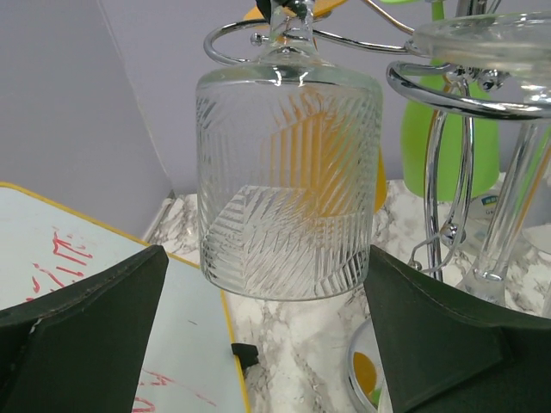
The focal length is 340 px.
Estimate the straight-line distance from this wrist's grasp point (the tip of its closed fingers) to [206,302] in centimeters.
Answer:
28.7

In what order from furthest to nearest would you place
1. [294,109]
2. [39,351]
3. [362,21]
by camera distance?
[362,21] > [294,109] > [39,351]

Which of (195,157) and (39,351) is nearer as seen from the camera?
(39,351)

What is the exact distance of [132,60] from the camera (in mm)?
609

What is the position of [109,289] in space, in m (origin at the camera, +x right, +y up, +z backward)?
(-0.050, -0.024, -0.100)

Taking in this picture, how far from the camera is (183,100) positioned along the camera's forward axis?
64.7cm

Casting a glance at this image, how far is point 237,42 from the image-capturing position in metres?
0.576

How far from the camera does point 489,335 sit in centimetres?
6.0

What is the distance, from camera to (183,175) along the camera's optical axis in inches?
29.60

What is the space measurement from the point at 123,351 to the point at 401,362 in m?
0.088

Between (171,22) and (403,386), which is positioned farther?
(171,22)

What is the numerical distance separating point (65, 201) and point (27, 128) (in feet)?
0.345

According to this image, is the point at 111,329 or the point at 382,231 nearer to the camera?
the point at 111,329

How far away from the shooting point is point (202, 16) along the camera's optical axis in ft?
1.826

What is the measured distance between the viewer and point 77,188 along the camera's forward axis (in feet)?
1.609

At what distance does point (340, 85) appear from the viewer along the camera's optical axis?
94mm

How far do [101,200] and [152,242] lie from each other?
0.386 ft

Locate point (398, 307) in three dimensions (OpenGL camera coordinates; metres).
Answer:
(0.038, -0.031, -0.106)

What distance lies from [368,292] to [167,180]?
691mm

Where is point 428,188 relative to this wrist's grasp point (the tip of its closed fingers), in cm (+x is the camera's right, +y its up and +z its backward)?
(11.7, 3.5, -9.9)

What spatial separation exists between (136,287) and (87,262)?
246 mm

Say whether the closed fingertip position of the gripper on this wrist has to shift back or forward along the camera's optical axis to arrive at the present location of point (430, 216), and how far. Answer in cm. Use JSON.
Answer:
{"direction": "forward", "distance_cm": 9.9}

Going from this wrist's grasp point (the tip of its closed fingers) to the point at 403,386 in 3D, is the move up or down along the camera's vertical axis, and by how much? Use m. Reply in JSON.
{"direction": "down", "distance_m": 0.035}

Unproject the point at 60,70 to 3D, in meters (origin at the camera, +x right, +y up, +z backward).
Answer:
(-0.306, 0.198, -0.469)

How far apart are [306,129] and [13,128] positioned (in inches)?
17.57

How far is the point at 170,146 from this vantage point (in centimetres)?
71.1

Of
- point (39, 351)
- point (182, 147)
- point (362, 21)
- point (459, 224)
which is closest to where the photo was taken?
point (39, 351)
